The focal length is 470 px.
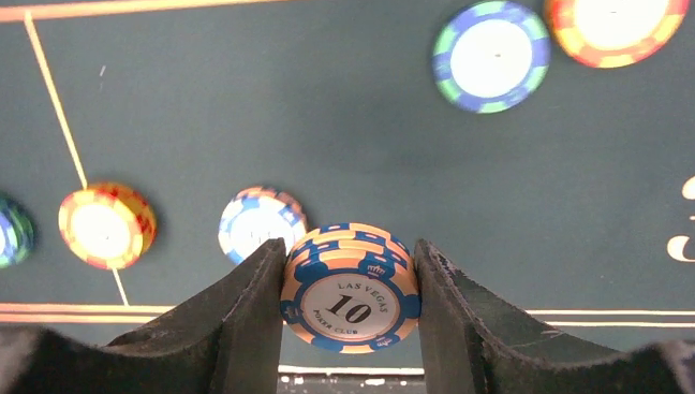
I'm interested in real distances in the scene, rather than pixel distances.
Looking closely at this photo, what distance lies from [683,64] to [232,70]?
0.174 metres

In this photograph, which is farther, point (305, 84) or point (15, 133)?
point (15, 133)

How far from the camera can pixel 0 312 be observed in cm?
26.5

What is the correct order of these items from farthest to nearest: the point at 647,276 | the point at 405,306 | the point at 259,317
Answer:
the point at 647,276
the point at 405,306
the point at 259,317

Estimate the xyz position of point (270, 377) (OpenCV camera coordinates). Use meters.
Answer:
(-0.019, 0.044, 0.115)

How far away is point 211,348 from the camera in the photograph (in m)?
0.071

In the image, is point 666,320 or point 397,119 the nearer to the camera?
point 397,119

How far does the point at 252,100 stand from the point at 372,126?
0.051 m

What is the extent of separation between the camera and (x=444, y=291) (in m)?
0.103

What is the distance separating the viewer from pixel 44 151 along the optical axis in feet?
0.707

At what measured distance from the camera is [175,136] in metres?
0.205

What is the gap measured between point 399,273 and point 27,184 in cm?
19.6

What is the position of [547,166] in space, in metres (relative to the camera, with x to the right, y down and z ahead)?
(0.084, -0.013, 0.194)

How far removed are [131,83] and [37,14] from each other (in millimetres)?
44

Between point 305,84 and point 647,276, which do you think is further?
point 647,276

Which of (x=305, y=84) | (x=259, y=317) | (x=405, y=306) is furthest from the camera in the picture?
(x=305, y=84)

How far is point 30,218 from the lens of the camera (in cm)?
23.3

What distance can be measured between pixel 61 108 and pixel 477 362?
0.207 metres

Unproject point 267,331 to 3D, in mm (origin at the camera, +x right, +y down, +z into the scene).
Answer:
(-19, 32, 112)

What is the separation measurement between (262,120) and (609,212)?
0.156 m

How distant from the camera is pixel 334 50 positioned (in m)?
0.182

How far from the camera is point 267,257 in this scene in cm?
12.5

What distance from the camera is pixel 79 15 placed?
18.6cm
